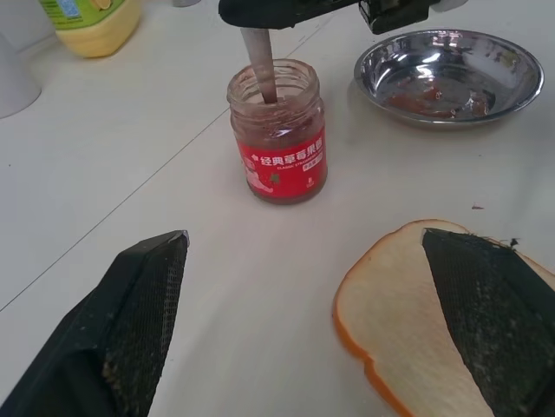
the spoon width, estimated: 1.3 cm
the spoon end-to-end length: 4.2 cm
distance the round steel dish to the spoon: 20.9 cm
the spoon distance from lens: 19.7 cm
